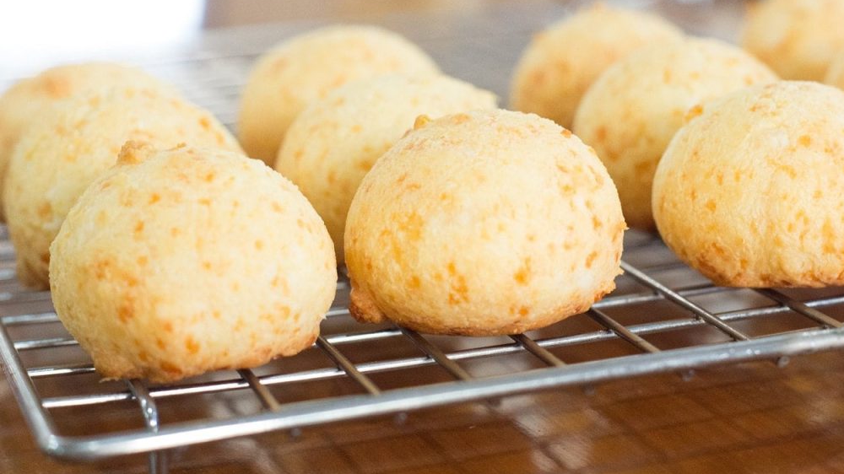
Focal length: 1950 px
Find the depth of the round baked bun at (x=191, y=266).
34.1 cm
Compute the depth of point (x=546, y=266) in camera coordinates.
36.3 cm
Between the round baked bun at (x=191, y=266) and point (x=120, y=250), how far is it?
1.3 cm
